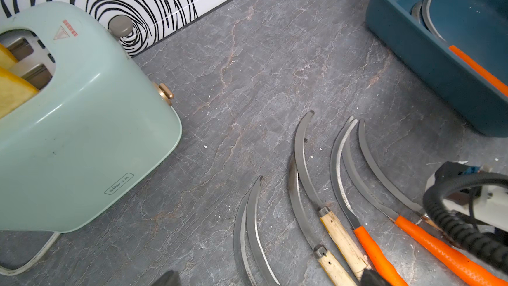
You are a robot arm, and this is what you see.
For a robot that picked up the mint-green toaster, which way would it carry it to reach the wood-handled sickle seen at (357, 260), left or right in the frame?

Right.

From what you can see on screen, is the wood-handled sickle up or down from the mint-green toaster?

Down.

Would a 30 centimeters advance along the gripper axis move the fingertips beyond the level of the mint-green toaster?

Yes.

